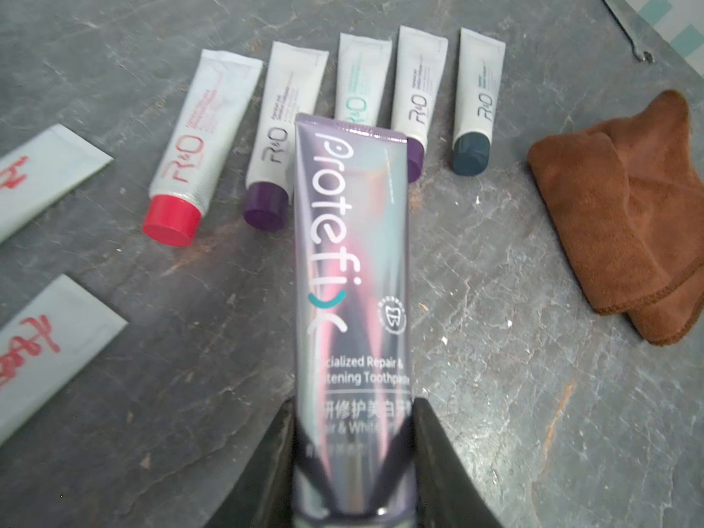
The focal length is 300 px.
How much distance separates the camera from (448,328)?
0.670ft

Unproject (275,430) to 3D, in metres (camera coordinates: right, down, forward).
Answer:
(-0.020, 0.041, 0.078)

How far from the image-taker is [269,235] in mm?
204

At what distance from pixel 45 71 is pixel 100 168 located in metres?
0.093

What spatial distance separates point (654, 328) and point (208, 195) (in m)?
0.322

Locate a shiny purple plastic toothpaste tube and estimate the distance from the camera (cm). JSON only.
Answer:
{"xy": [350, 256], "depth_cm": 9.3}

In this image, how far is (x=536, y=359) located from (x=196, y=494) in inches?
8.74

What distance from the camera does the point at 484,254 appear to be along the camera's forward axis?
226 mm

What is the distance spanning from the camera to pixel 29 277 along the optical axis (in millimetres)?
174

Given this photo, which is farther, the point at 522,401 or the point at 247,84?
the point at 247,84

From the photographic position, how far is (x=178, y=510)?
0.505 feet

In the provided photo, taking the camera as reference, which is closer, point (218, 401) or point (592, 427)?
point (218, 401)

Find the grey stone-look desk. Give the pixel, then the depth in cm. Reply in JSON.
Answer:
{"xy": [522, 411], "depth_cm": 19.6}

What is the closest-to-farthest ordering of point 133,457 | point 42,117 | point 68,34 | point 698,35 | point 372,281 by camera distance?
point 372,281
point 133,457
point 42,117
point 68,34
point 698,35

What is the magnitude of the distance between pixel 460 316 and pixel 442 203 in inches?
3.29

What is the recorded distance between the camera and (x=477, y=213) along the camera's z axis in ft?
0.775

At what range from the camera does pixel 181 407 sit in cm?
16.7

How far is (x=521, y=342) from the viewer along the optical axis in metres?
0.210

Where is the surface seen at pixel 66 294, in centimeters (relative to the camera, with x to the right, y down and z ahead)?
(-16.5, 1.6, 17.1)
